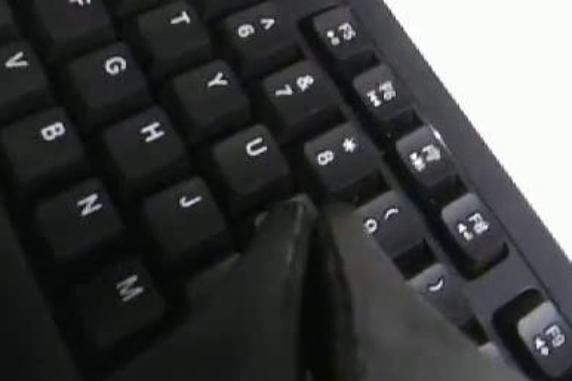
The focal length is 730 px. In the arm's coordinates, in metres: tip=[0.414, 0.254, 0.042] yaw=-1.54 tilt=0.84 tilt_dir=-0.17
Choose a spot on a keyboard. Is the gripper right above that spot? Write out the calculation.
Keyboard: pixel (111, 43)
Going straight down, the gripper lands at: (268, 328)
Offset right in the image ~ -0.040 m
Offset up in the image ~ 0.064 m
Image right, in the arm's axes = (cos(yaw), sin(yaw)) = (cos(-1.54), sin(-1.54)) = (0.031, -1.000)
Image up, in the arm's axes = (-sin(yaw), cos(yaw)) = (1.000, 0.031)
Move = offset right * image right + offset up * image up = -0.040 * (0.031, -1.000) + 0.064 * (1.000, 0.031) = (0.063, 0.042) m
New position = tip + move = (0.414, 0.254) + (0.063, 0.042) = (0.477, 0.296) m
Distance to move = sqrt(0.063**2 + 0.042**2) = 0.076 m
Lined up (within 0.02 m)? 0.076 >= 0.02, so no
